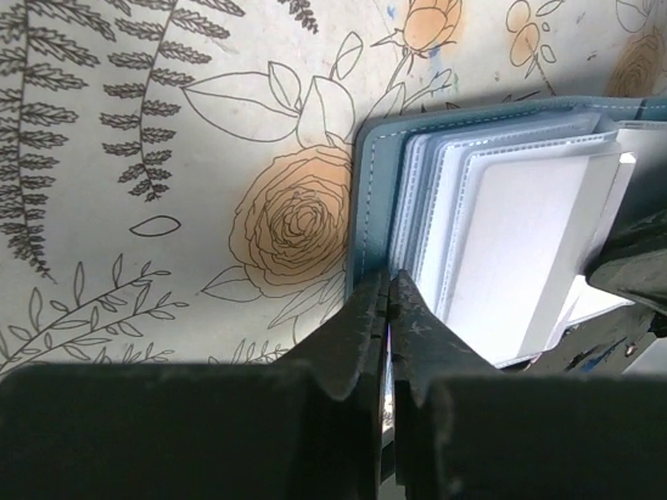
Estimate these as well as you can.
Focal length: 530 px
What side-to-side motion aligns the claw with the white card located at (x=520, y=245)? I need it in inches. It comes to 1.6 in to the right.
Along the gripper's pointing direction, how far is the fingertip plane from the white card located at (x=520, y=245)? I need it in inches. 0.4 in more.
